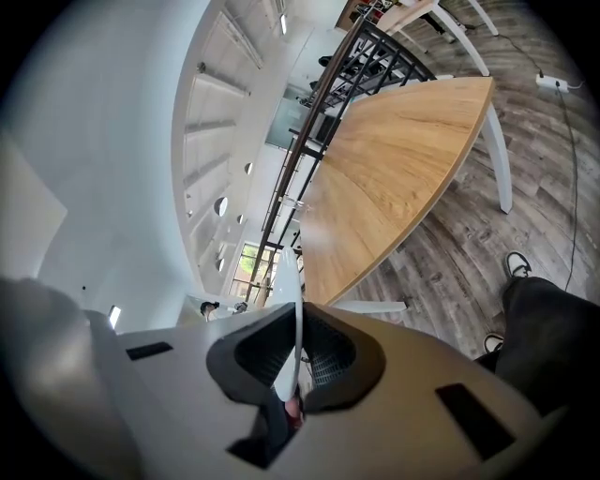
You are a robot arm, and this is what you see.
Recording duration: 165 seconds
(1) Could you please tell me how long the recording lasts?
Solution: 165 seconds
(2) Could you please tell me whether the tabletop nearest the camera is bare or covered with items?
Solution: It is bare.
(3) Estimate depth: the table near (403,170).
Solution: Around 31 cm
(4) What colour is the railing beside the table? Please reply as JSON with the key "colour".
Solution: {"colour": "black"}
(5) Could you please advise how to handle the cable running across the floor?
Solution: Please lift it gently and keep it clear of people's feet so that nobody trips.
